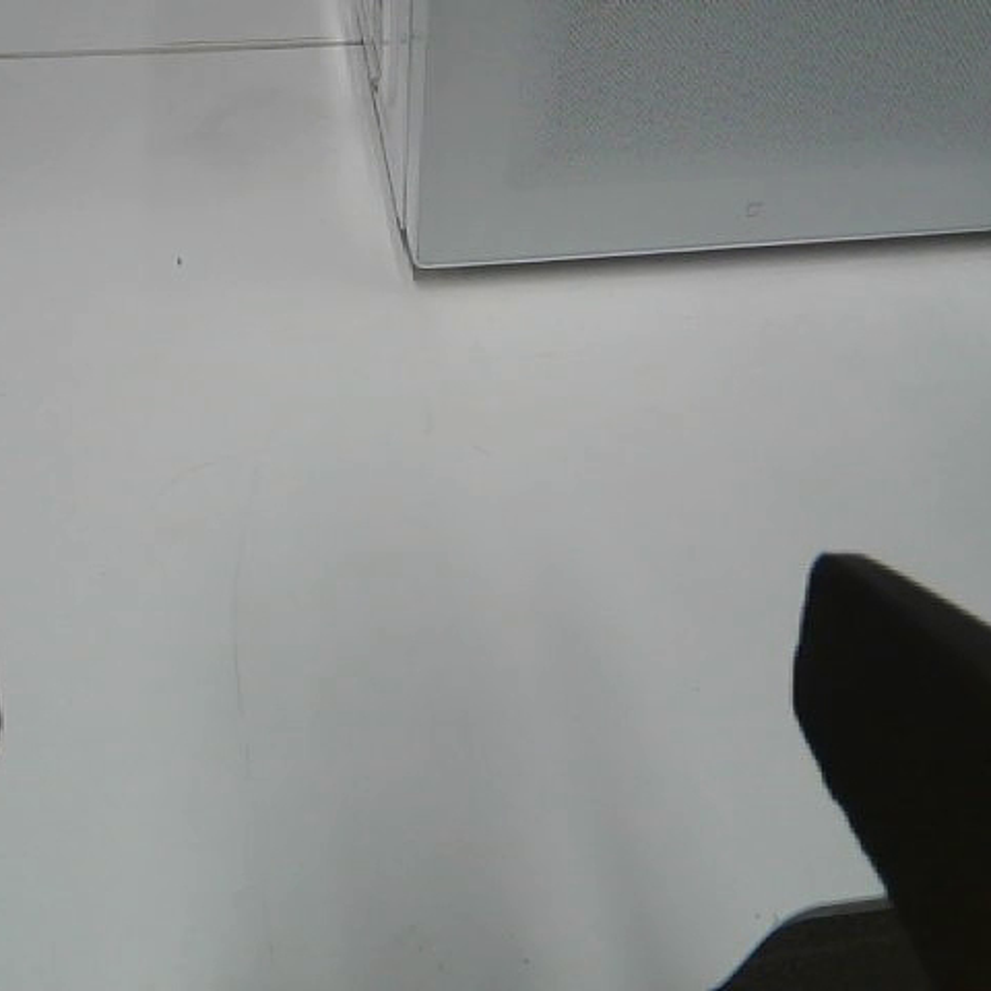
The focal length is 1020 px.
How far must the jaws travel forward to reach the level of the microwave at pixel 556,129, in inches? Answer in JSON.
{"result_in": 15}

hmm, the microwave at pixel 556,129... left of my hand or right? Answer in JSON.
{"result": "right"}

